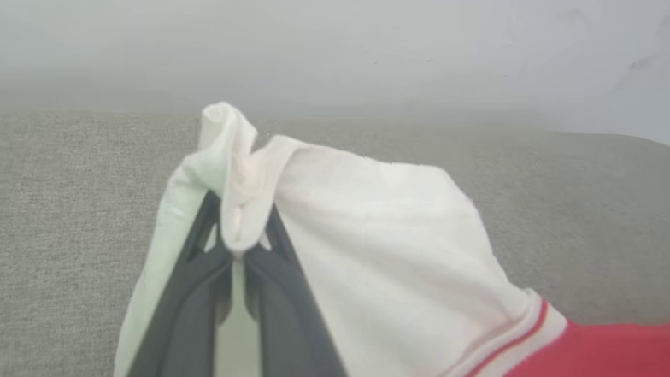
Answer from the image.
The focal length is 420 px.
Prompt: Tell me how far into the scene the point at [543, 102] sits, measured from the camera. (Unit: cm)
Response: about 60.1 cm

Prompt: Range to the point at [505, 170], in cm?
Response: about 39.4 cm

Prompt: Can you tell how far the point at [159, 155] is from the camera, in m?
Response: about 0.258 m

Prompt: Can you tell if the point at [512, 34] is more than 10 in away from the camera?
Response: yes

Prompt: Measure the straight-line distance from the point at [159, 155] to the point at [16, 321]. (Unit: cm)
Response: about 12.7 cm

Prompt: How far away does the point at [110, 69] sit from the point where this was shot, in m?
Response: about 0.386 m

